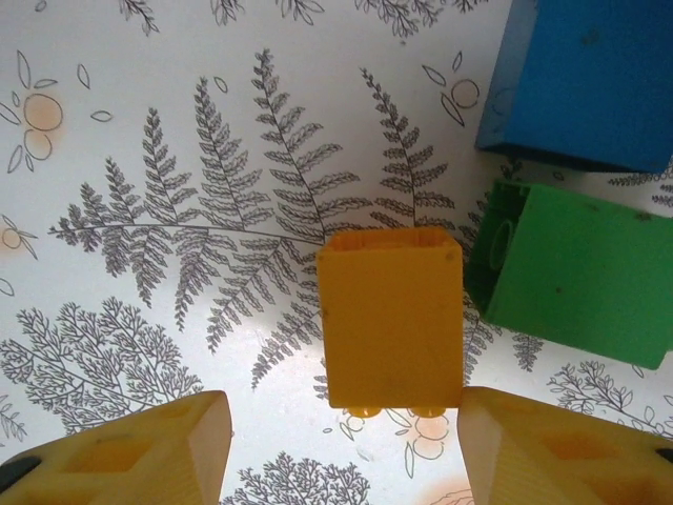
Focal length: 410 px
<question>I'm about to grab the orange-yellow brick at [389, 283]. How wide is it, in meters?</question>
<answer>Approximately 0.031 m.</answer>
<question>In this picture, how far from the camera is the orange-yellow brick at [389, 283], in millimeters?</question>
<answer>It's 91 mm away.</answer>
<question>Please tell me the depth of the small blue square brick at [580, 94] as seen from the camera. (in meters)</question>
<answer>0.078 m, roughly.</answer>
